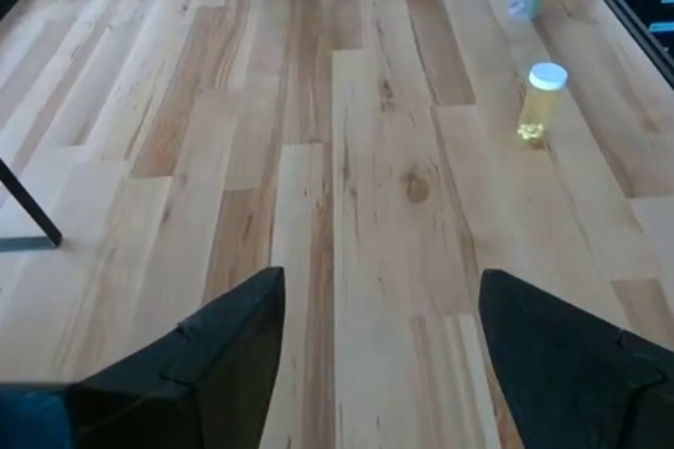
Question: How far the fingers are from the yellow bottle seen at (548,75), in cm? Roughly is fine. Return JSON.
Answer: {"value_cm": 31}

